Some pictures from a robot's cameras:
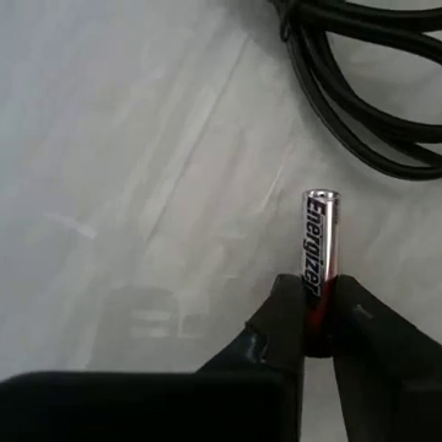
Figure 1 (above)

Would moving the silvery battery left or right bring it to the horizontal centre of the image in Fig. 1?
left
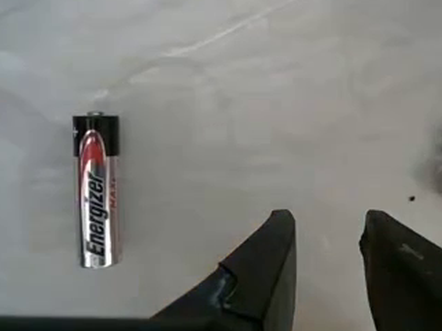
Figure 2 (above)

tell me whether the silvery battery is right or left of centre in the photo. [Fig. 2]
left
